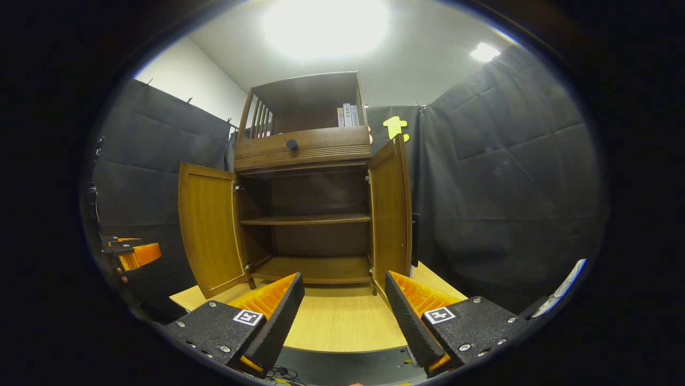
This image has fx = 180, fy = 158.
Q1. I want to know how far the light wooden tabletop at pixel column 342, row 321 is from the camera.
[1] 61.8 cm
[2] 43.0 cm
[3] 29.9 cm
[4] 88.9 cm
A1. [2] 43.0 cm

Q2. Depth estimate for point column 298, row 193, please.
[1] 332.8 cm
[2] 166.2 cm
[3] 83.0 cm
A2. [3] 83.0 cm

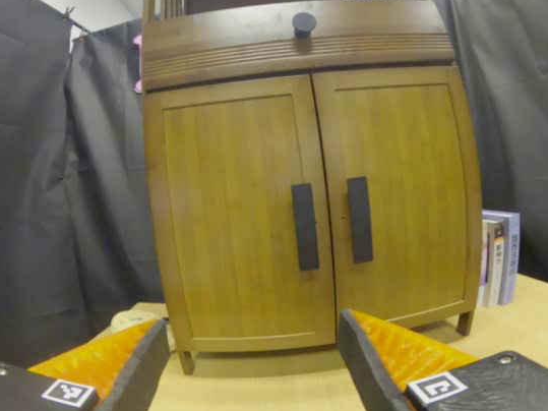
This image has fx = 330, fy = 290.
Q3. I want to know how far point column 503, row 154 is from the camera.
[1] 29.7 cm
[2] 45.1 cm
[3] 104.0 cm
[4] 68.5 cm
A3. [3] 104.0 cm

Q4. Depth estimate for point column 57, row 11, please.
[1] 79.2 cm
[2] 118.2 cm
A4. [2] 118.2 cm

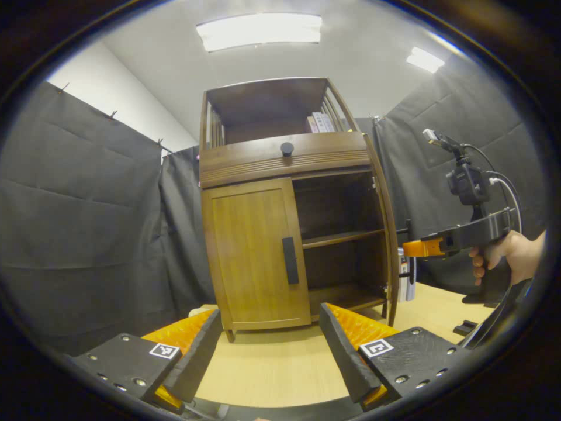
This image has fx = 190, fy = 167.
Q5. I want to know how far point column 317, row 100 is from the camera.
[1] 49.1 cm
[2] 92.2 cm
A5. [2] 92.2 cm

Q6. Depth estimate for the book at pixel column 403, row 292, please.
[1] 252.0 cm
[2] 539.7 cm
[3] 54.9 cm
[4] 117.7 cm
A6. [3] 54.9 cm

